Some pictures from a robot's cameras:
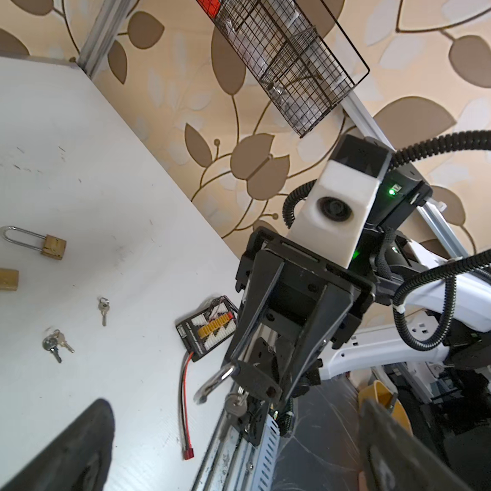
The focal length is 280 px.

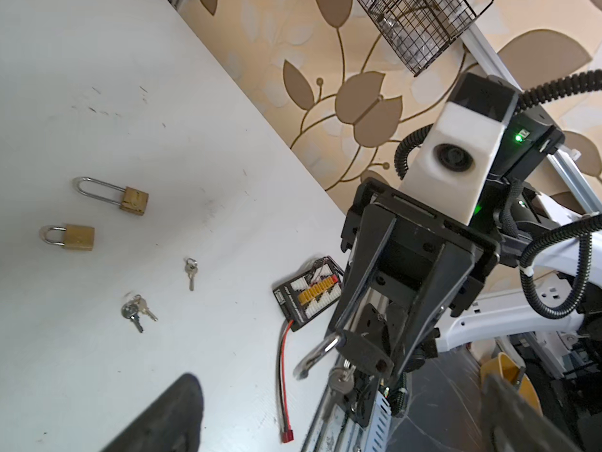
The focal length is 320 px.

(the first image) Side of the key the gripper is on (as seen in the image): right
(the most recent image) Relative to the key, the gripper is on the right.
